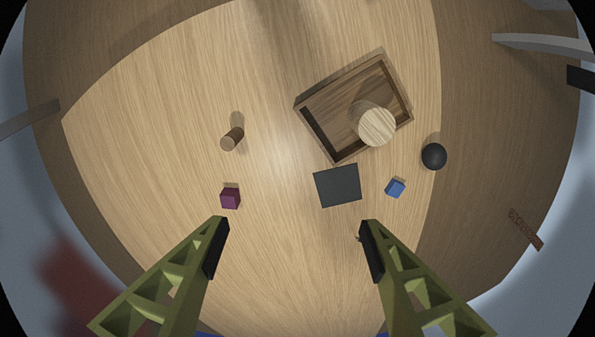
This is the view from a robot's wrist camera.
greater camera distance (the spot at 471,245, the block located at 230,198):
The spot at 471,245
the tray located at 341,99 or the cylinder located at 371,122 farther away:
The tray
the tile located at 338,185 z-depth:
0.40 meters
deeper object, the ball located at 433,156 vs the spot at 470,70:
The spot at 470,70
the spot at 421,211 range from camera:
0.43 meters
